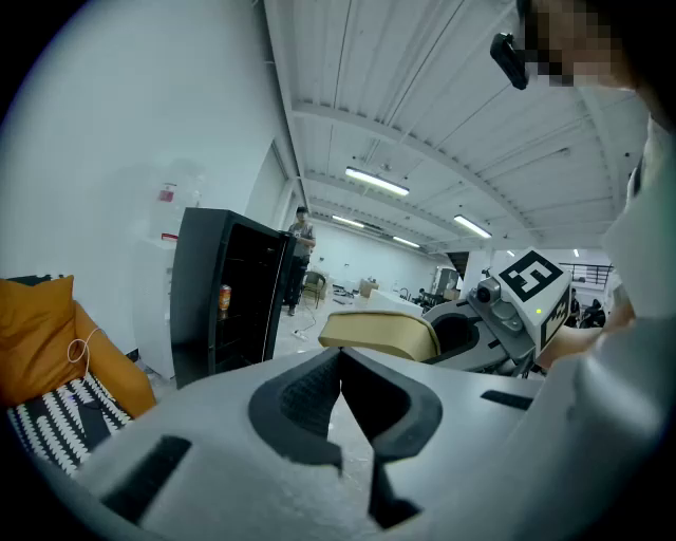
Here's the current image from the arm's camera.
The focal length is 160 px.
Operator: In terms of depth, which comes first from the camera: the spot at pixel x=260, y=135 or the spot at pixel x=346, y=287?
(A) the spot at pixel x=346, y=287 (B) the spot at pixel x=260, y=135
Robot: (B)
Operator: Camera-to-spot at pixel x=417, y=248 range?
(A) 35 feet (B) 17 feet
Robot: (B)
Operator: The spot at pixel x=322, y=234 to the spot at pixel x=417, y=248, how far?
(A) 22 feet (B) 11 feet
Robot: (B)
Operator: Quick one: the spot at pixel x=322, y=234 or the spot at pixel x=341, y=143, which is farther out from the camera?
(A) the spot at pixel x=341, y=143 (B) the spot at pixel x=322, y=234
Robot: (B)
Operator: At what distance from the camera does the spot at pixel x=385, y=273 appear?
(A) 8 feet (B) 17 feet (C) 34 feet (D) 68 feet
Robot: (B)
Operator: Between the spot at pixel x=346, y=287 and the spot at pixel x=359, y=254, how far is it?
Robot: 4 feet
